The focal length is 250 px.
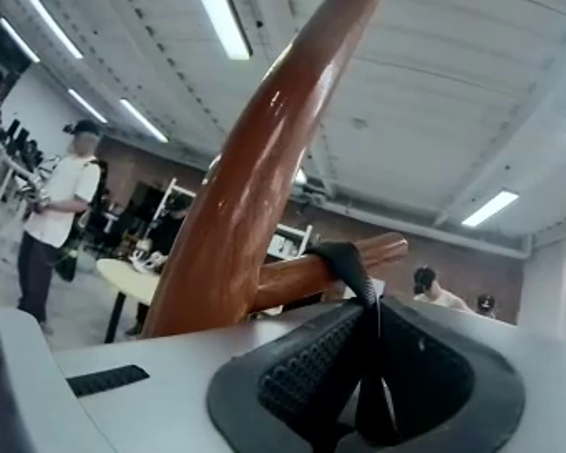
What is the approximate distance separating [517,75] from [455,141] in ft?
3.278

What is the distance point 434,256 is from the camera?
3.808 m

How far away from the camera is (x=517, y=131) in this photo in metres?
1.190

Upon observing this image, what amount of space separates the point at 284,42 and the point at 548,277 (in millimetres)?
4711

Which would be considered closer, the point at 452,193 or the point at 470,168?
the point at 470,168

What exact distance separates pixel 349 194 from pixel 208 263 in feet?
15.164

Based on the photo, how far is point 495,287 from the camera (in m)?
3.314

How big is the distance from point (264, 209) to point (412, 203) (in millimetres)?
4230

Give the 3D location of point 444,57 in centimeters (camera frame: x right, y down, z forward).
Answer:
(100.7, -112.5, 116.7)

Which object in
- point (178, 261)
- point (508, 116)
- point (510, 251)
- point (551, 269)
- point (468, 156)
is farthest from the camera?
point (510, 251)

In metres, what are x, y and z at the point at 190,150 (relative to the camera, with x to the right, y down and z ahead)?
(-2.129, -1.610, 5.588)

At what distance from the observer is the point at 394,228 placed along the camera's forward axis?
13.283 ft

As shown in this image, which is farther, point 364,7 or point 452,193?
point 452,193

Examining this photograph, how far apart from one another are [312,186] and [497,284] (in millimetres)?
3756

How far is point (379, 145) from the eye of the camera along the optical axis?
8.535 ft

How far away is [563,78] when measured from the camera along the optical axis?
0.632 meters

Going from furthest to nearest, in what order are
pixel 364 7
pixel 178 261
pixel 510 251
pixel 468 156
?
1. pixel 510 251
2. pixel 468 156
3. pixel 364 7
4. pixel 178 261

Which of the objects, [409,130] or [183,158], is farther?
[183,158]

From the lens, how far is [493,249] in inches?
129.47

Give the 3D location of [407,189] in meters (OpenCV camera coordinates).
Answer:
(1.828, -0.511, 3.366)

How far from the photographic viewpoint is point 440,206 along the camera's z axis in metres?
3.384

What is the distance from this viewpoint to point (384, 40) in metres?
1.298

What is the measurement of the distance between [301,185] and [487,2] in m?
3.901
